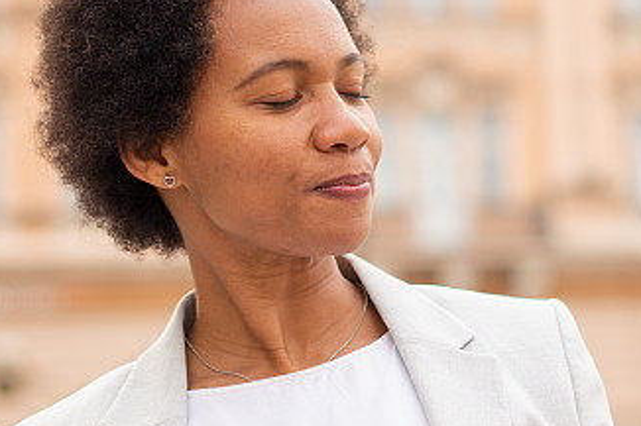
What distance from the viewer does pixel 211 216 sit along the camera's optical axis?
2.44m

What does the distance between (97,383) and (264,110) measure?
470 millimetres

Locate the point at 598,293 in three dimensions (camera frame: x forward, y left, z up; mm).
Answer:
(30096, -4423, -1283)

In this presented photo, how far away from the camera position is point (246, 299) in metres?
2.46

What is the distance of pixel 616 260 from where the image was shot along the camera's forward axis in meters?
30.0

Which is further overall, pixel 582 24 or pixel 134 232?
pixel 582 24

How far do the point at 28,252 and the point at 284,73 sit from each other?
88.2 feet

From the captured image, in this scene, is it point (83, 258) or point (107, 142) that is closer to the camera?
point (107, 142)

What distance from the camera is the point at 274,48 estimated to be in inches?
92.9

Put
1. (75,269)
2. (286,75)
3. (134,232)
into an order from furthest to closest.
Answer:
1. (75,269)
2. (134,232)
3. (286,75)

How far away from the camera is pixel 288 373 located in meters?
2.44

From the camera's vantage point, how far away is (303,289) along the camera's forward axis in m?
2.47

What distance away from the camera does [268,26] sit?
239cm

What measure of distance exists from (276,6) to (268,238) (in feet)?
0.98

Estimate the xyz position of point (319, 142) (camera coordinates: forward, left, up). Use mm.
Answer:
(2300, 1, 86)

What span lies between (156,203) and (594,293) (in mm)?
27778

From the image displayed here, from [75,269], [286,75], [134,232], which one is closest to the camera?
[286,75]

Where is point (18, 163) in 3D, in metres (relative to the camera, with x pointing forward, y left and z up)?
(29.11, 4.58, 0.75)

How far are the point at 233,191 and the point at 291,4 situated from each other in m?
0.25

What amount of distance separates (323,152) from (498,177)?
28545mm

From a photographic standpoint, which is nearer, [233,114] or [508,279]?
[233,114]

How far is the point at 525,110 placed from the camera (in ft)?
101

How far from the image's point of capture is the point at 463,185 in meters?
30.4
